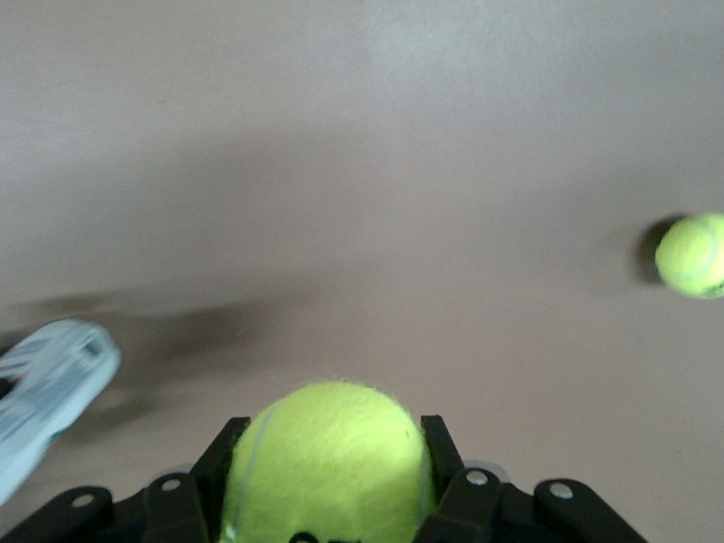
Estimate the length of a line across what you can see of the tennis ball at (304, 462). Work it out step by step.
Real span ≈ 5.5 cm
Endpoints: (231, 462), (430, 462)
Apparent span = 430 − 231 = 199 px
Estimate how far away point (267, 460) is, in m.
0.11
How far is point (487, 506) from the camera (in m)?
0.10
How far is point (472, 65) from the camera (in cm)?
33.4
